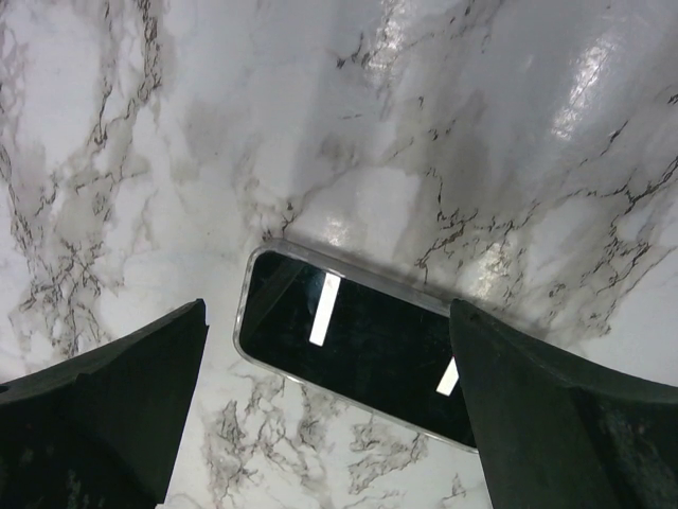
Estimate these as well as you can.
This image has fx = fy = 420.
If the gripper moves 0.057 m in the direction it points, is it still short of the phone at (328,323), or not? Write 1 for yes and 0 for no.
0
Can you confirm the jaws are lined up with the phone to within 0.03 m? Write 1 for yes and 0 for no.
0
